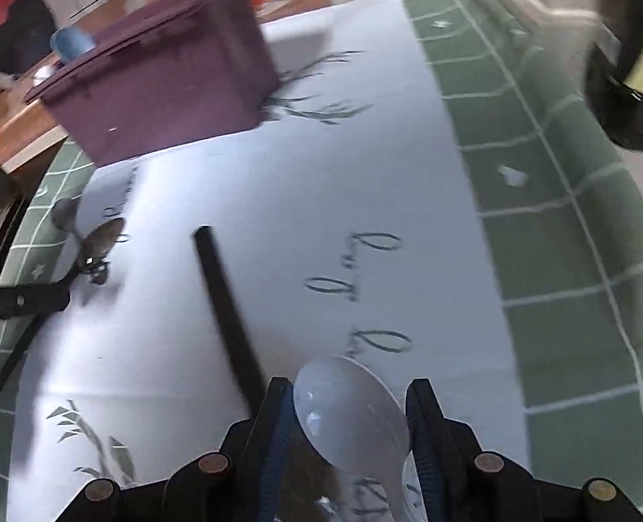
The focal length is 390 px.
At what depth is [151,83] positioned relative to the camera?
230 millimetres

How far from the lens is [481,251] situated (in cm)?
16.3

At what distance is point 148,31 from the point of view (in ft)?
0.611

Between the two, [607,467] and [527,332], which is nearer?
[607,467]

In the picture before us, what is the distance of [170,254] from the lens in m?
0.219

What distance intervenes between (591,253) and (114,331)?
0.249m

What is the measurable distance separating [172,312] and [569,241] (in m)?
0.198

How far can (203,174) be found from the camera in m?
0.251

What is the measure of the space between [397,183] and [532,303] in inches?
3.67

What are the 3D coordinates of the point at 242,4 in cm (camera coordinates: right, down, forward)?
(-5.6, -17.5, 21.9)

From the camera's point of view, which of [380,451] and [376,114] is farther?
[376,114]

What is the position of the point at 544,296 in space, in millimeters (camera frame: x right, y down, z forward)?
(92, 13, 142)

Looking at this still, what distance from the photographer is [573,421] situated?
0.110 metres

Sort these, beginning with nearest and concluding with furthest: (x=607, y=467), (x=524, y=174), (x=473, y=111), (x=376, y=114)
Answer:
1. (x=607, y=467)
2. (x=524, y=174)
3. (x=473, y=111)
4. (x=376, y=114)

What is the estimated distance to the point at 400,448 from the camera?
0.380ft

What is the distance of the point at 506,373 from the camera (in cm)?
13.0

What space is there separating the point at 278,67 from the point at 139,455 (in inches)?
12.09

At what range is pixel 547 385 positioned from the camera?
12.1cm

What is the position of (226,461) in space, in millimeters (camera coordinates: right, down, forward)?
(-22, 44, 77)

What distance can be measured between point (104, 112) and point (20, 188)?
201 mm

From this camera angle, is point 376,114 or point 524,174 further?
point 376,114

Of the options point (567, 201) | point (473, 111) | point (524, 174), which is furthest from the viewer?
point (473, 111)

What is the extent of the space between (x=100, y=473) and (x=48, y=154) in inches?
16.03
